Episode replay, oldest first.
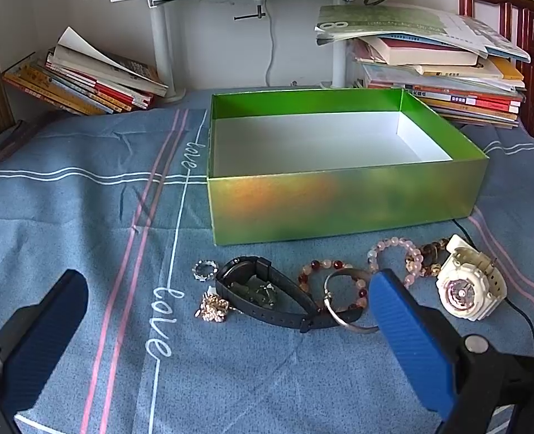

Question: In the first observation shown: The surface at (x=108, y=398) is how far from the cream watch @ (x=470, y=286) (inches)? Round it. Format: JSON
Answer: {"result_in": 11}

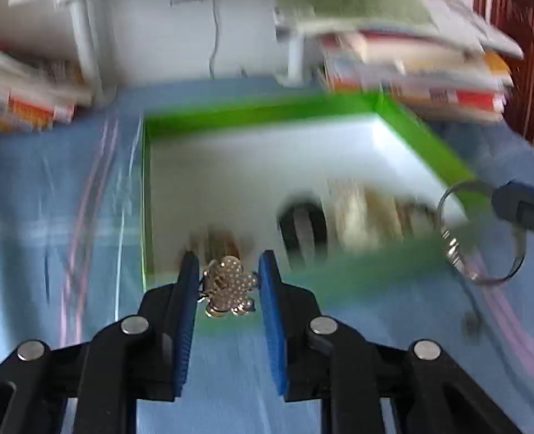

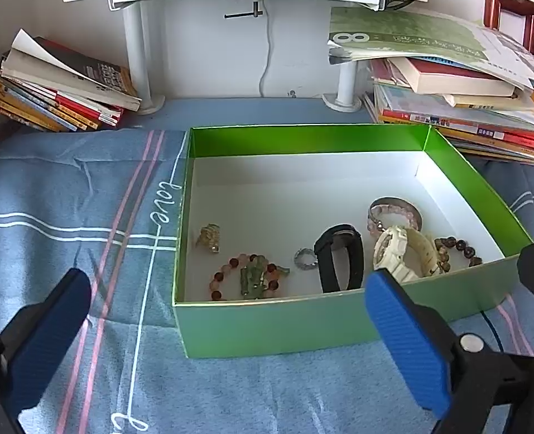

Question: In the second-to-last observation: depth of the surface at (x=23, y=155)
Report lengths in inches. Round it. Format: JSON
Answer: {"result_in": 15}

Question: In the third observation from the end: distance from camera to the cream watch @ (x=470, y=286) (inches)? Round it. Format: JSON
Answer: {"result_in": 9}

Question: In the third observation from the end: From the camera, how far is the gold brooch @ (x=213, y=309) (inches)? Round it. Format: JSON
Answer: {"result_in": 10}

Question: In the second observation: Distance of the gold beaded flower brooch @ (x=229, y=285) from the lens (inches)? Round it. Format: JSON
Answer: {"result_in": 5}

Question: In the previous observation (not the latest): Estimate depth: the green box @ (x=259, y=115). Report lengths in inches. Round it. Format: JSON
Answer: {"result_in": 14}

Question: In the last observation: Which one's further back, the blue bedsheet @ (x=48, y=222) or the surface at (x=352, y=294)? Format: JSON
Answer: {"result": "blue bedsheet @ (x=48, y=222)"}

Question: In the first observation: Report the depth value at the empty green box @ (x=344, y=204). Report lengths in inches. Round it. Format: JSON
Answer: {"result_in": 12}

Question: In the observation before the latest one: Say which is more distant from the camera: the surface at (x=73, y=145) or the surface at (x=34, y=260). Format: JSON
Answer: {"result": "surface at (x=73, y=145)"}

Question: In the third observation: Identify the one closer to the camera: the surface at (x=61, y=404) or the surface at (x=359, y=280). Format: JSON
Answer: {"result": "surface at (x=61, y=404)"}

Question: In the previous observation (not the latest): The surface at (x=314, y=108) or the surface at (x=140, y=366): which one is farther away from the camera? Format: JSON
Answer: {"result": "surface at (x=314, y=108)"}

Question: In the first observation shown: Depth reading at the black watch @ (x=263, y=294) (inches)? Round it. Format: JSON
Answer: {"result_in": 10}

